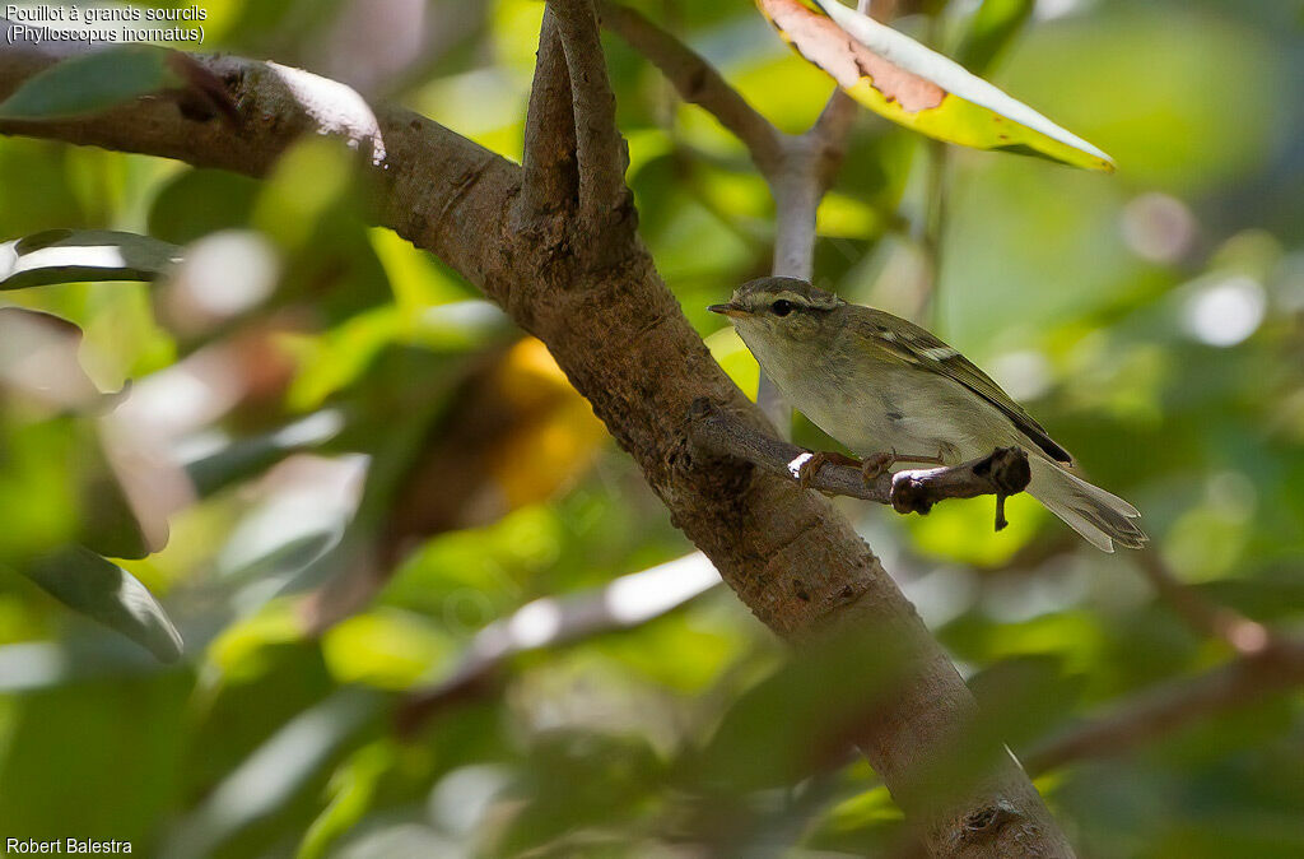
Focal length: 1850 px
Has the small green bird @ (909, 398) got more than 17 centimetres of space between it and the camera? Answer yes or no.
yes

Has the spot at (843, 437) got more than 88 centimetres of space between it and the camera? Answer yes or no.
no

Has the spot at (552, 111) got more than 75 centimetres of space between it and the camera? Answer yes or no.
no

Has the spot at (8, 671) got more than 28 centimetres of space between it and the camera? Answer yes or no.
yes

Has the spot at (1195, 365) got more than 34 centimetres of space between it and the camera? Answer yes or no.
yes

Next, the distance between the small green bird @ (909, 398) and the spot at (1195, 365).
Best guess: 7.3 centimetres.

